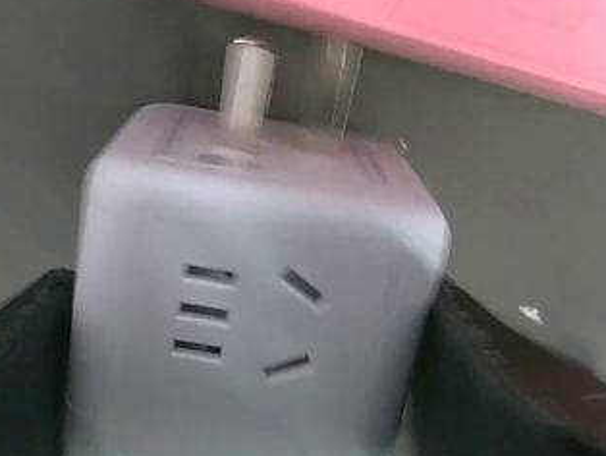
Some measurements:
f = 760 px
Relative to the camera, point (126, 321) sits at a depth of 112 millimeters.
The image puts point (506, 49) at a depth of 119 millimeters.
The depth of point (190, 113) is 145 millimeters.
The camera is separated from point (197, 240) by 109 millimeters.
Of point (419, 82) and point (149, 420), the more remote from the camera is point (419, 82).
